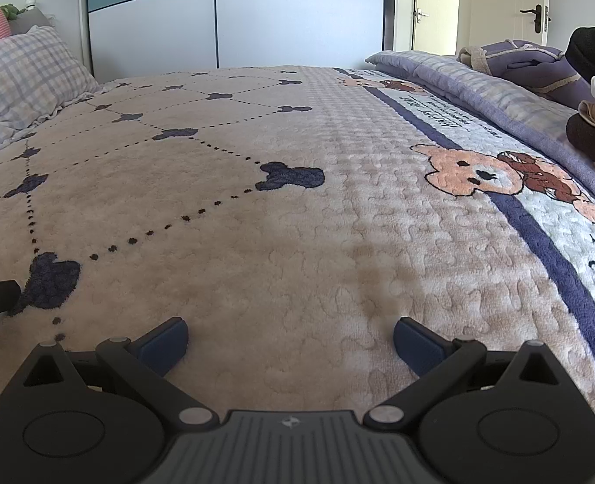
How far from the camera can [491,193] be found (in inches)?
9.86

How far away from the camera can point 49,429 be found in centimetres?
3.9

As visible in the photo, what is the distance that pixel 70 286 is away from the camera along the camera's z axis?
6.17 inches

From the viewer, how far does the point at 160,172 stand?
282 mm

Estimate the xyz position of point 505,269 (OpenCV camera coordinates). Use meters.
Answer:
(0.130, 0.017, 0.172)

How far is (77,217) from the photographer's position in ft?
0.709

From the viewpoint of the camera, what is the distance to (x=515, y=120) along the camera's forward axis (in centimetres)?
43.2

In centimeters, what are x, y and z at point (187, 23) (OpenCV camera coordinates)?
(-55.8, -112.7, 132.3)

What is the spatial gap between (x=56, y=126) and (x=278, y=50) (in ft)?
4.043

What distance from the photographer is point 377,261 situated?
182 mm

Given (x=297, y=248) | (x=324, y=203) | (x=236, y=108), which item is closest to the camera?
(x=297, y=248)

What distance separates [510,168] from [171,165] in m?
0.359

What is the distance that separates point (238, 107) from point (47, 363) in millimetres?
524

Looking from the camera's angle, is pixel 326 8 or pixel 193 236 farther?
pixel 326 8

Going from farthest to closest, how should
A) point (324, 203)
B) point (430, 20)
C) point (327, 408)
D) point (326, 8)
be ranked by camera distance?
1. point (430, 20)
2. point (326, 8)
3. point (324, 203)
4. point (327, 408)

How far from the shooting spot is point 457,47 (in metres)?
2.024

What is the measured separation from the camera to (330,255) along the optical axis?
0.187 metres

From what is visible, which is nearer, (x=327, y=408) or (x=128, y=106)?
(x=327, y=408)

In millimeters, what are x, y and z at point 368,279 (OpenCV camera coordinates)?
(38, 20, 171)

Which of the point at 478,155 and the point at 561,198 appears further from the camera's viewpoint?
the point at 478,155

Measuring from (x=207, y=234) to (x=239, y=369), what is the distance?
10.2 cm

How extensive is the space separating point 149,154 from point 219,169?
107mm
